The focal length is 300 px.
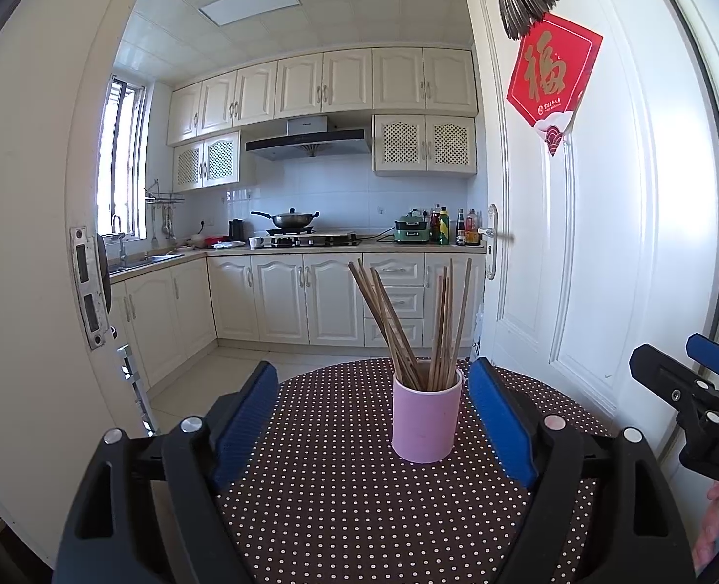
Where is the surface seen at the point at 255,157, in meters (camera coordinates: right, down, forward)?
(-0.912, -1.150, 2.325)

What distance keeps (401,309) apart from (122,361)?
163.5cm

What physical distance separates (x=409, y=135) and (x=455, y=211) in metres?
0.653

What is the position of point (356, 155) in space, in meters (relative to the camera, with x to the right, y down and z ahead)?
(-0.030, -1.093, 2.252)

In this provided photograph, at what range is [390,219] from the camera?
2.357 metres

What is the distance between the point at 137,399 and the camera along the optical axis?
0.737 metres

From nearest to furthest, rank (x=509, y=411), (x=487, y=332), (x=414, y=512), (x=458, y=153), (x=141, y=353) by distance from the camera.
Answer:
(x=509, y=411) → (x=414, y=512) → (x=487, y=332) → (x=141, y=353) → (x=458, y=153)

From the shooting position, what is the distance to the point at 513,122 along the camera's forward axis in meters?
0.690

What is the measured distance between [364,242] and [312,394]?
170.8 cm

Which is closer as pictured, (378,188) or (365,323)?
(365,323)

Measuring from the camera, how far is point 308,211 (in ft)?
7.897

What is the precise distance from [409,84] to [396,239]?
1141mm

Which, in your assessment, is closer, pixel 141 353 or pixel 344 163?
pixel 141 353

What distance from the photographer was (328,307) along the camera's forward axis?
6.727 ft

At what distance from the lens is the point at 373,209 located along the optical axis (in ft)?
7.714

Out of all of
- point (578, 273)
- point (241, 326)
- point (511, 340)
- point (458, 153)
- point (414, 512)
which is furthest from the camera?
point (241, 326)

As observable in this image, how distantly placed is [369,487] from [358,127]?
2390 millimetres

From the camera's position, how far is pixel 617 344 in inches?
15.18

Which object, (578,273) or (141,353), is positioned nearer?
(578,273)

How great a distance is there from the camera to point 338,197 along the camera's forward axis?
2.356 meters

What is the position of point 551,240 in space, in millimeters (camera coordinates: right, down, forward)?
(442, -118, 594)

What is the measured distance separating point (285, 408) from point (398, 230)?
1.732 metres

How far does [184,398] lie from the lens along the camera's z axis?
1511 mm
